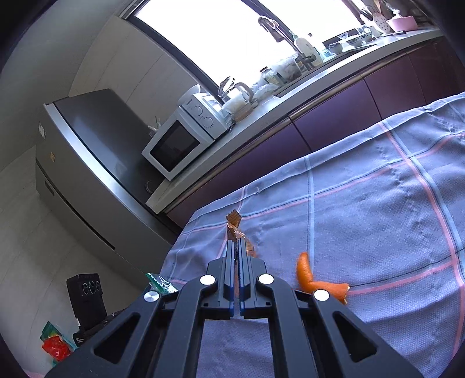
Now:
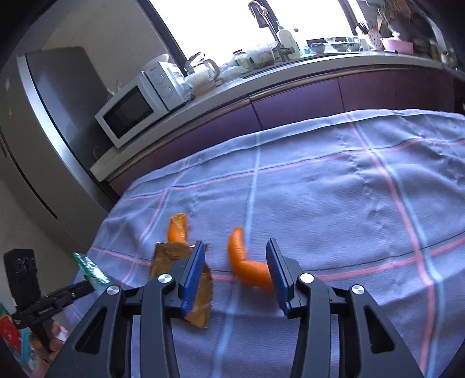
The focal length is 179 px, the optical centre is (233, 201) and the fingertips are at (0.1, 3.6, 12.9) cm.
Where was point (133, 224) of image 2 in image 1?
[202, 255]
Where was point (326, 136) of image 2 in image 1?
[369, 151]
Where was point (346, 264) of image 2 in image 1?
[394, 275]
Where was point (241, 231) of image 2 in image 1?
[306, 256]
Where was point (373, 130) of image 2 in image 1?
[408, 136]
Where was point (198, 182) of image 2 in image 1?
[260, 211]
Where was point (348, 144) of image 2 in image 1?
[389, 156]
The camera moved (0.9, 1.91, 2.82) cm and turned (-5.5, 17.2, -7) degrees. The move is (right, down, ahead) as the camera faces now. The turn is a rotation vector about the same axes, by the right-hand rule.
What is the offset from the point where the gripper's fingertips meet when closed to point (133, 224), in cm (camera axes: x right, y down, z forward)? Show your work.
Match in image 1: (202, 255)
Lens distortion: too large to triangulate
Estimated depth ≈ 28.0 cm
Right of the camera ≈ -17.8 cm
Down from the camera ≈ 4.2 cm
Offset = (right, down, depth) − fingertips = (-17.8, 4.2, 28.0) − (0.1, 3.6, 12.9) = (-17.9, 0.6, 15.1) cm
Between the fingers? no
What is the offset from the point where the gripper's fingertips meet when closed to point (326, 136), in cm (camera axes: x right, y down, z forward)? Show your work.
Match in image 1: (369, 151)
Lens distortion: too large to triangulate
Estimated depth ≈ 22.9 cm
Right of the camera ≈ 13.9 cm
Down from the camera ≈ -9.7 cm
Offset = (right, down, depth) − fingertips = (13.9, -9.7, 22.9) − (0.1, 3.6, 12.9) = (13.8, -13.3, 10.0) cm
Between the fingers? no
